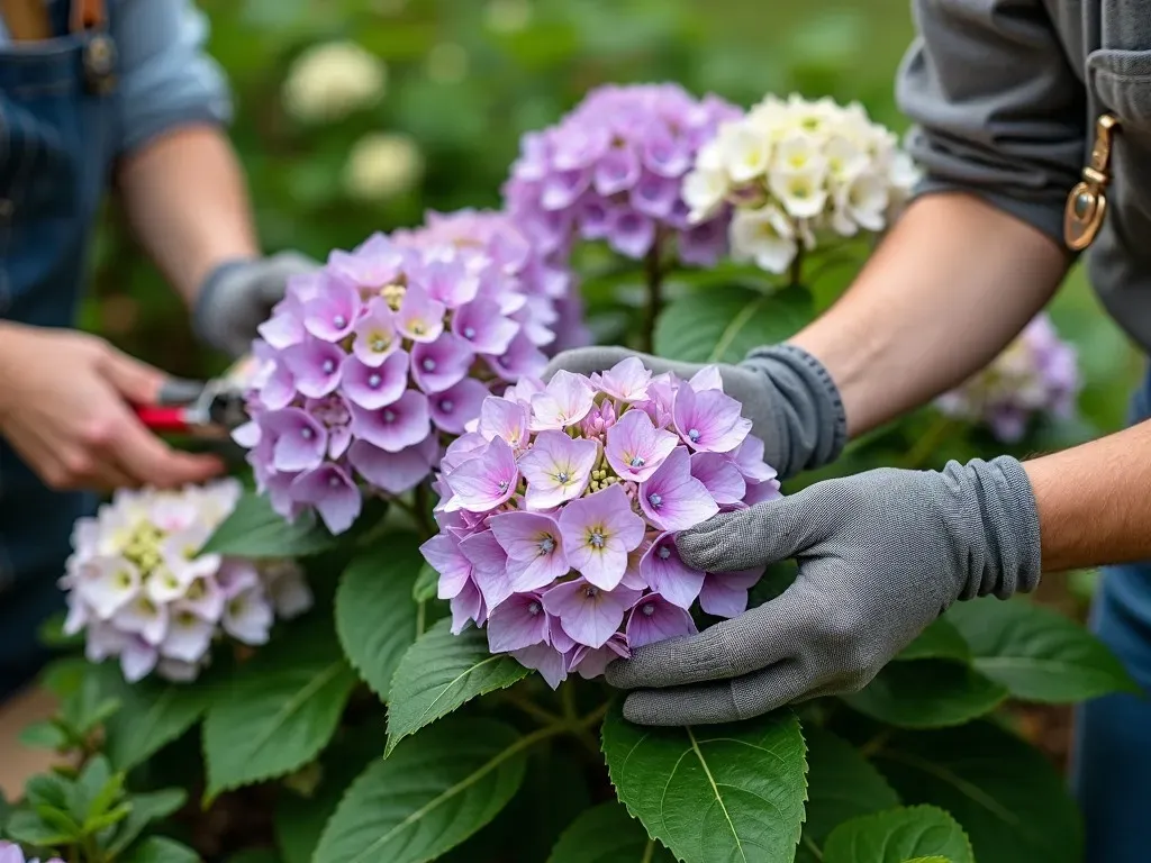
Taking depth into account, the glove cuff at (998, 527) and the brass buckle at (1090, 190) are 8 inches apart.
Taking depth into account, the purple hydrangea bloom at (591, 512) and the red-handled pruning shears at (201, 405) are 17 inches apart.
Taking depth into account, point (1038, 521) and the gray knitted glove at (840, 588) are 4 inches apart.
Taking depth into account, point (632, 518) and point (923, 354) are 10 inches apart.
Seen from the camera, the gray knitted glove at (840, 588) lies at a depth of 32 inches.
In the depth comparison of the purple hydrangea bloom at (591, 512) and the brass buckle at (1090, 190), the closer one is the purple hydrangea bloom.
Of the glove cuff at (998, 527) and the red-handled pruning shears, the lower depth value goes to the glove cuff.
Relative to the camera, point (1017, 268) sits at a depth of 39 inches.
